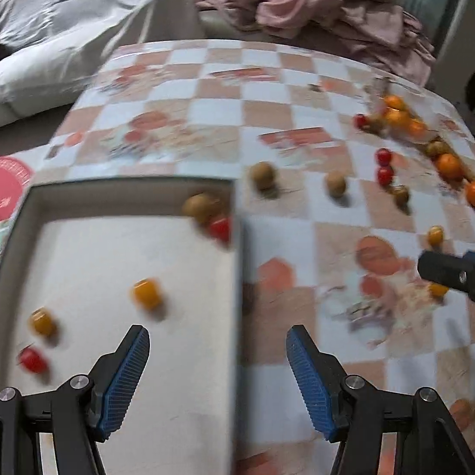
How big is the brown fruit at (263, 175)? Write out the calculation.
Physical span ≈ 2.6 cm
Endpoints: (257, 163), (270, 188)
Apparent span = √((270 - 257)² + (188 - 163)²) = 28 px
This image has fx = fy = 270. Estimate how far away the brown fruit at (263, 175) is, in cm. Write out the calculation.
Distance from the camera = focal length × physical span / apparent span = 270 × 2.6 / 28 = 25.1 cm
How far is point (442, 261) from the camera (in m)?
0.11
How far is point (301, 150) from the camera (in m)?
0.27
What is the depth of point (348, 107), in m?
0.32
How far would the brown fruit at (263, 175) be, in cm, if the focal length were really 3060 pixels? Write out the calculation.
Distance from the camera = focal length × physical span / apparent span = 3060 × 2.6 / 28 = 284.1 cm
